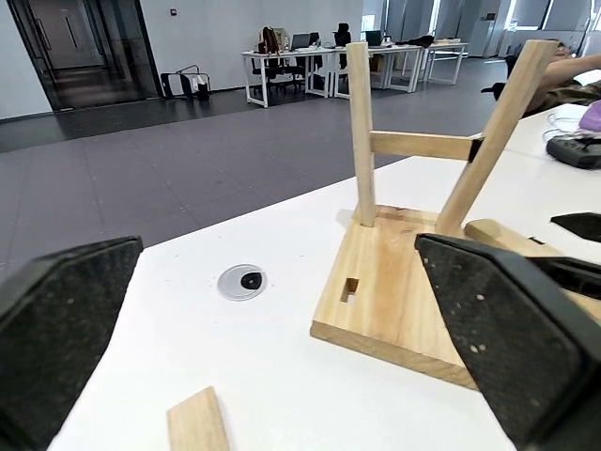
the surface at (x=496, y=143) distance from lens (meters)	0.267
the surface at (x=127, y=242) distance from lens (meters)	0.087
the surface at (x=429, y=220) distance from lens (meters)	0.392
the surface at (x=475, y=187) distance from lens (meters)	0.298
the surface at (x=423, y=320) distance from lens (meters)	0.262
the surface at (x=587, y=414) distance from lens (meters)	0.041
